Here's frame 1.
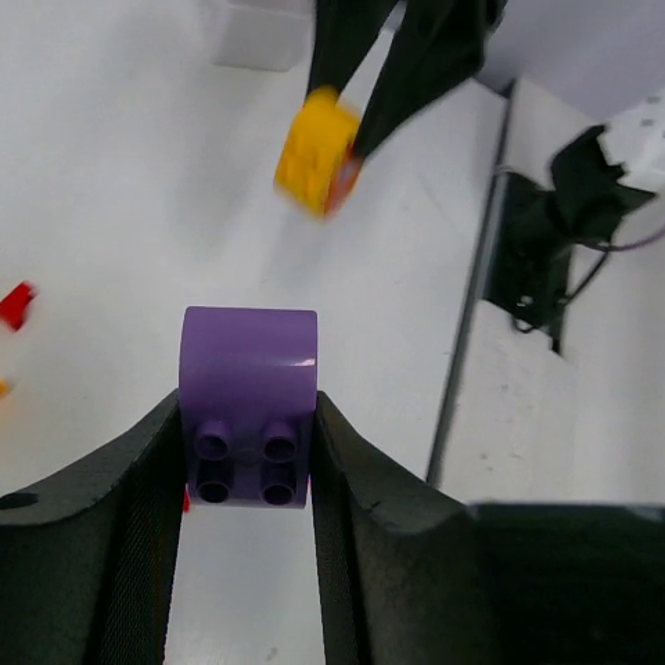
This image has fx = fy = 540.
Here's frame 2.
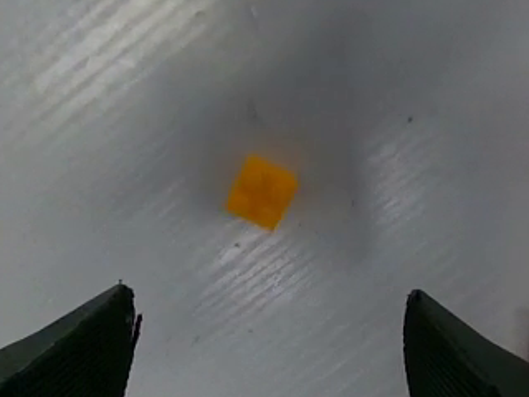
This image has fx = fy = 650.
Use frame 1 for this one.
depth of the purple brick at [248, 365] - 120 mm.
